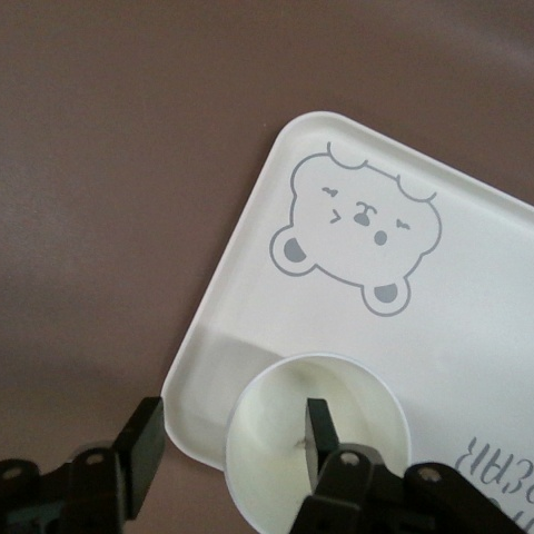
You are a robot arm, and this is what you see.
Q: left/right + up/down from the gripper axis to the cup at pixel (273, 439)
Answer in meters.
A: 0.017 m right, 0.037 m down
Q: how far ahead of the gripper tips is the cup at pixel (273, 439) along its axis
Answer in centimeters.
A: 7.0 cm
